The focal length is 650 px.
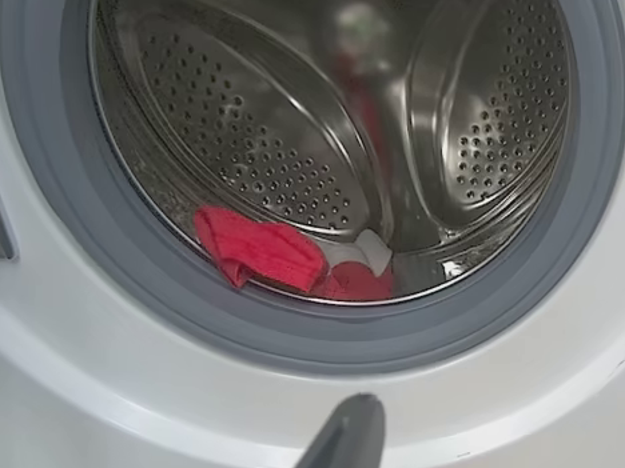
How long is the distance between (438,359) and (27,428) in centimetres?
27.5

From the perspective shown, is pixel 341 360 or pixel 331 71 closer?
pixel 341 360

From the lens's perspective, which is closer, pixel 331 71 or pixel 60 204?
pixel 60 204

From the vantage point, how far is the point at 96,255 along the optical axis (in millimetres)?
445

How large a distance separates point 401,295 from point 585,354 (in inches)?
5.66

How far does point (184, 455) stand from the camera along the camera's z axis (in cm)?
48.0

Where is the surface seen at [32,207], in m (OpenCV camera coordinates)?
(-0.154, -0.012, 0.439)

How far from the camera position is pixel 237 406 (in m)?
0.482

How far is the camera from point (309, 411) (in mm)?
478

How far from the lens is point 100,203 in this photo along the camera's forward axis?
1.432 feet

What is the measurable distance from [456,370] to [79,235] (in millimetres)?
248

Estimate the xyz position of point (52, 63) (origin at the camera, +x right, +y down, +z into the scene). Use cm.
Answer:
(-12.7, -8.4, 40.4)

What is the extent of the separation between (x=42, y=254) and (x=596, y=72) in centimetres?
34.4

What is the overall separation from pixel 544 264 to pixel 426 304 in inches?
3.75

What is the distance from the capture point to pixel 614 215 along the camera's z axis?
15.57 inches

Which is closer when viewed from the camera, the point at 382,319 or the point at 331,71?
the point at 382,319

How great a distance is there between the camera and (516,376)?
44.6 centimetres

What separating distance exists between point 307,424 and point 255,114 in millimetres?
345

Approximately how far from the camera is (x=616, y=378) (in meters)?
0.417

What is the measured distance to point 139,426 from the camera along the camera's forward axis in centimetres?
47.9

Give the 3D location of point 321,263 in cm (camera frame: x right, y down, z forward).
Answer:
(0.8, 2.3, 51.6)
